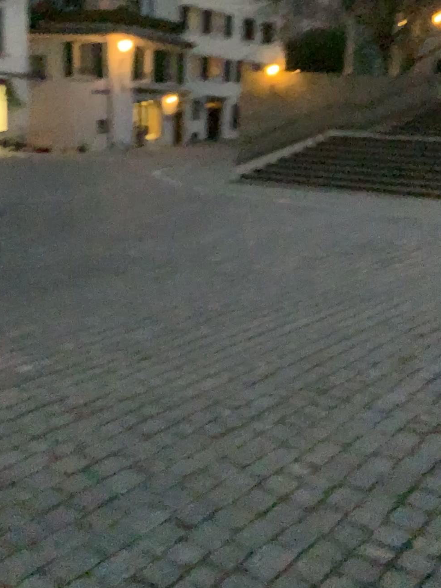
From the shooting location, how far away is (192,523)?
2.56 m

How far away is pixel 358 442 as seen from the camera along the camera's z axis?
3.26m

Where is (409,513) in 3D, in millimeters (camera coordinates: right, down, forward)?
(684, 792, 2650)

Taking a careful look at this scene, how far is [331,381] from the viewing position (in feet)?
13.3

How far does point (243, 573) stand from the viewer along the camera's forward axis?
2277 mm

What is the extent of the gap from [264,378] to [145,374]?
0.66 metres

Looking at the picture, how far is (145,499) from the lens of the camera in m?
2.71

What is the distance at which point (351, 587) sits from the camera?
2.22 m

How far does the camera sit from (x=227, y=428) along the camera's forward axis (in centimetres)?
338

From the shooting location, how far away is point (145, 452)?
10.2 feet

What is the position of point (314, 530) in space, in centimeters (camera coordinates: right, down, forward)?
(32, 81, 253)

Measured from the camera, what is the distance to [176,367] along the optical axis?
424cm

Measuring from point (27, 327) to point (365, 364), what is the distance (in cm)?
226

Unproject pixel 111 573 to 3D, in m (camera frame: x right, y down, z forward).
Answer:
(-0.33, 0.85, 2.27)
